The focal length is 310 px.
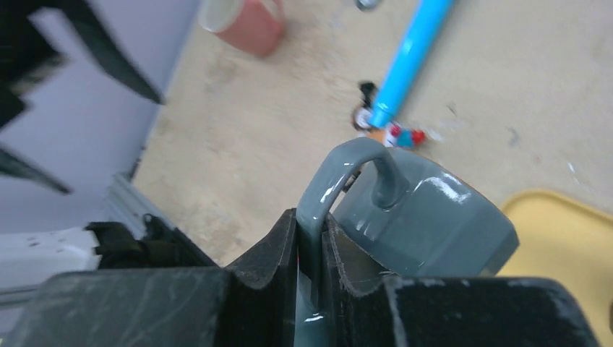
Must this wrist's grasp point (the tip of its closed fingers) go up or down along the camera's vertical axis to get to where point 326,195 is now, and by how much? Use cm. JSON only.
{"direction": "up", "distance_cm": 2.0}

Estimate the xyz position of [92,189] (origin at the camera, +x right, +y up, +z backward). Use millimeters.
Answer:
(-488, -25, -689)

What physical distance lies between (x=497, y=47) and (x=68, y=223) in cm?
84.9

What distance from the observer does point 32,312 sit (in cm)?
3.3

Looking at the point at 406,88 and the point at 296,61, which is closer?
the point at 406,88

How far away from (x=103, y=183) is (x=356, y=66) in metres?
0.621

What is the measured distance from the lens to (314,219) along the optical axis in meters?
0.114

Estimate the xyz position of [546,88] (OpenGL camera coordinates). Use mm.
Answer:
(234, 89, -310)

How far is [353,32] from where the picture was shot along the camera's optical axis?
0.441 meters

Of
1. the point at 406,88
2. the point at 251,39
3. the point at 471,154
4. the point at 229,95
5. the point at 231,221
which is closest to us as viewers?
the point at 471,154

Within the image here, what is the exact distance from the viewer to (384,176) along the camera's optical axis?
12.3 cm

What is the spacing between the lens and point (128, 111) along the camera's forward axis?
67.7 centimetres

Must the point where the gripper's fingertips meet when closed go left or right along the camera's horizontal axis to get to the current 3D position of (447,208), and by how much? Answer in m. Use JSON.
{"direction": "right", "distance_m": 0.053}

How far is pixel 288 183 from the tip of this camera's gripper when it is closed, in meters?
0.315

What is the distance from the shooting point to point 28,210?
2.016 ft

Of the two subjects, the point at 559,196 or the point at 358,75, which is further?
the point at 358,75

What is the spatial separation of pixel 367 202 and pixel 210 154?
1.563 feet

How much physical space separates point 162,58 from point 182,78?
0.310 feet

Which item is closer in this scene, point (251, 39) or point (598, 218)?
point (598, 218)

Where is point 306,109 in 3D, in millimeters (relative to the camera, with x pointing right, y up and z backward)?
(-9, 101, -464)

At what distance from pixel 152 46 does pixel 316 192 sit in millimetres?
703

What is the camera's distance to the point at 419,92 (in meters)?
0.378

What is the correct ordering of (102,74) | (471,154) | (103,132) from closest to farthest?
(471,154), (102,74), (103,132)

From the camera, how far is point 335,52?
45.2 centimetres

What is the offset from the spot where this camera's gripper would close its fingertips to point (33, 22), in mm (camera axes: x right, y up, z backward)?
(-194, 135, -70)

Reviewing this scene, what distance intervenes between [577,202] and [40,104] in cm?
79.9

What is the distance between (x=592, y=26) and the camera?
29.9cm
